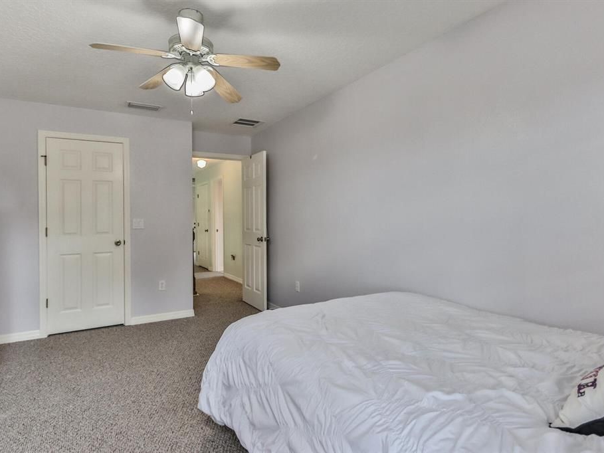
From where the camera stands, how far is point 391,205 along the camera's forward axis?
2784mm

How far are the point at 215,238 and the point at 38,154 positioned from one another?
4.42m

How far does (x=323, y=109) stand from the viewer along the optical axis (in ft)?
11.8

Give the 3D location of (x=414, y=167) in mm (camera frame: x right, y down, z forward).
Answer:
(816, -426, 2585)

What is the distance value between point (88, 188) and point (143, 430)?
110 inches

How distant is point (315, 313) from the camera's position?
6.53ft

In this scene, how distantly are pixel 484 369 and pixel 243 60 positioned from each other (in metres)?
1.88

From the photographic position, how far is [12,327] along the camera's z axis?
362cm

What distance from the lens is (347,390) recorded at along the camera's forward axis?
1170mm

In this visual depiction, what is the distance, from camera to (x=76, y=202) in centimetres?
388

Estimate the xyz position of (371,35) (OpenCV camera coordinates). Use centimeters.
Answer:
(46, -125, 234)

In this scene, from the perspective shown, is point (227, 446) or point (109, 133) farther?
point (109, 133)

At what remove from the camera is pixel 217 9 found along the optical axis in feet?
6.70

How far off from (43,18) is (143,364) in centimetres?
248

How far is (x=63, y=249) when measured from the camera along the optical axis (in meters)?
3.83

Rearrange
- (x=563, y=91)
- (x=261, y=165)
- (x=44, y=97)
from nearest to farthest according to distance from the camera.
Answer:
(x=563, y=91)
(x=44, y=97)
(x=261, y=165)

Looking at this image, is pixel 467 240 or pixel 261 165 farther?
pixel 261 165

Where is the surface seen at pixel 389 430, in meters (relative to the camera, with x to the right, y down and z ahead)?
(0.24, 0.57, 1.00)

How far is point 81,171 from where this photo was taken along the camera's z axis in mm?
3896

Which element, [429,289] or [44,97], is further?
[44,97]

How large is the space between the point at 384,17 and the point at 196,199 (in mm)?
7550

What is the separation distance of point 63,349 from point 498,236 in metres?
3.71

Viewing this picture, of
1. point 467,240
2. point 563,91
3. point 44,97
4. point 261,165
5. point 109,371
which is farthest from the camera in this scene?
point 261,165
